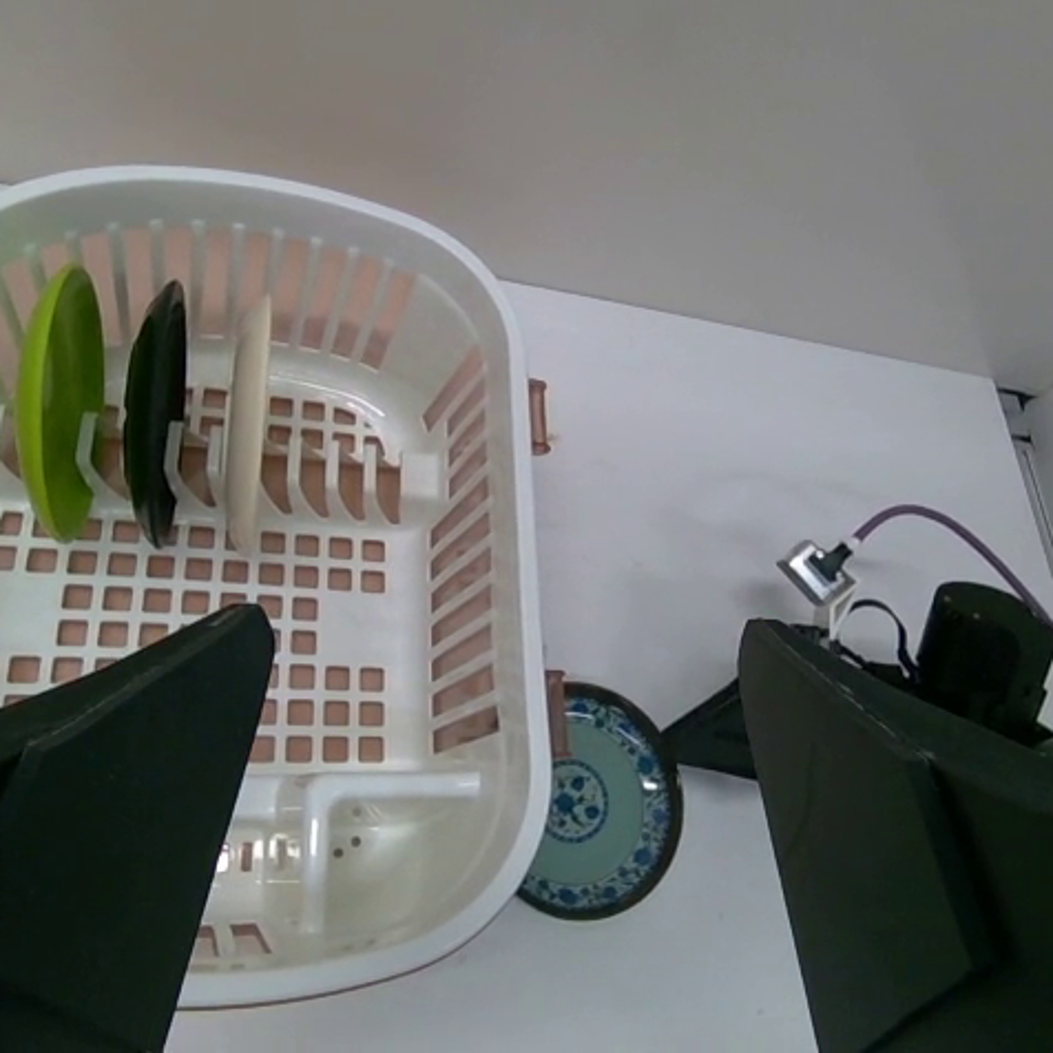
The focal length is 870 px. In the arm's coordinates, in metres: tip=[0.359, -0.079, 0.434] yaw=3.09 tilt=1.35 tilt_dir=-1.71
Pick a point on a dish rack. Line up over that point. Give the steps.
Dish rack: at (394, 797)
Where the gripper would land: (260, 848)
Offset right in the image ~ 0.053 m
Offset up in the image ~ 0.018 m
Image right, in the arm's axes = (cos(yaw), sin(yaw)) = (cos(3.09), sin(3.09)) = (-0.999, 0.052)
Image up, in the arm's axes = (-sin(yaw), cos(yaw)) = (-0.052, -0.999)
Move = offset right * image right + offset up * image up = 0.053 * (-0.999, 0.052) + 0.018 * (-0.052, -0.999) = (-0.054, -0.015) m
Goal = tip + move = (0.359, -0.079) + (-0.054, -0.015) = (0.305, -0.094) m
Distance to move = sqrt((-0.054)**2 + (-0.015)**2) = 0.056 m
Lined up already (within 0.02 m)? 0.056 >= 0.02, so no
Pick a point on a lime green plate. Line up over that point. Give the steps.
Lime green plate: at (60, 366)
Where the gripper would land: (260, 848)
Offset right in the image ~ -0.140 m
Offset up in the image ~ 0.214 m
Image right, in the arm's axes = (cos(yaw), sin(yaw)) = (cos(3.09), sin(3.09)) = (-0.999, 0.052)
Image up, in the arm's axes = (-sin(yaw), cos(yaw)) = (-0.052, -0.999)
Move = offset right * image right + offset up * image up = -0.140 * (-0.999, 0.052) + 0.214 * (-0.052, -0.999) = (0.129, -0.221) m
Goal = tip + move = (0.359, -0.079) + (0.129, -0.221) = (0.488, -0.300) m
Distance to move = sqrt(0.129**2 + (-0.221)**2) = 0.256 m
Lined up already (within 0.02 m)? 0.256 >= 0.02, so no
